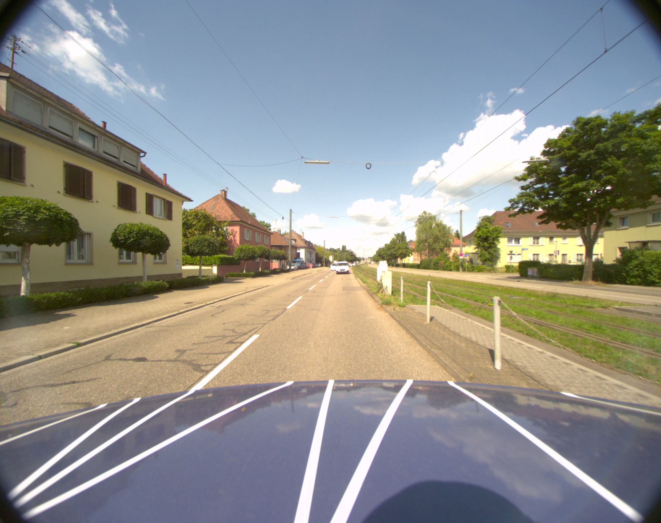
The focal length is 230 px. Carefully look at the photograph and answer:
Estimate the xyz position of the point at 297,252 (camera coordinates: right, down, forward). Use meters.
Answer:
(-9.11, -3.10, 61.99)

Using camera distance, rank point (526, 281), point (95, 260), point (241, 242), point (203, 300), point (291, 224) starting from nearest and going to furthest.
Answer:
point (203, 300) → point (95, 260) → point (526, 281) → point (241, 242) → point (291, 224)

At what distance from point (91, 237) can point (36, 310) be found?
6.36 m

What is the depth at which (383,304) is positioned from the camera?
8.84 metres

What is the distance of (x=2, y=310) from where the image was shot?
6.25 m

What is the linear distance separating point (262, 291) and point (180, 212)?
10.3 meters

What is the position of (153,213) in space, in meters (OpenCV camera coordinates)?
(-12.11, -3.45, 15.78)

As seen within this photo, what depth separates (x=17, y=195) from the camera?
29.5 feet

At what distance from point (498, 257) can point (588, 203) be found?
24.9 meters

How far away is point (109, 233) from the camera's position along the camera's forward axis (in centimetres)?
1257

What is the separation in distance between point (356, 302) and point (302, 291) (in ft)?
16.3

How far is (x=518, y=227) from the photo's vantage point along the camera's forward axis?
38.8 meters

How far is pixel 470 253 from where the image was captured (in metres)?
42.7

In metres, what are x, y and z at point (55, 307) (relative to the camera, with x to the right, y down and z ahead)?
(-8.80, 1.39, 7.40)

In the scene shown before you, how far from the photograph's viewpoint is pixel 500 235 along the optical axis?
117 ft

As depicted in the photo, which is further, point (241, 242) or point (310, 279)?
point (241, 242)

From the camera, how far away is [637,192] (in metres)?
14.0

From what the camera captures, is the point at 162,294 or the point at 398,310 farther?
the point at 162,294

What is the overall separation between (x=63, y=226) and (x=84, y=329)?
4.12 meters

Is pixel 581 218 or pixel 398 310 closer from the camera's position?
pixel 398 310

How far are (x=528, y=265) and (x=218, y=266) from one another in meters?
33.2

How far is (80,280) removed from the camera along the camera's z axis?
11182mm

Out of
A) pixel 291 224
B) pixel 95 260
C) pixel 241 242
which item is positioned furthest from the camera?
pixel 291 224
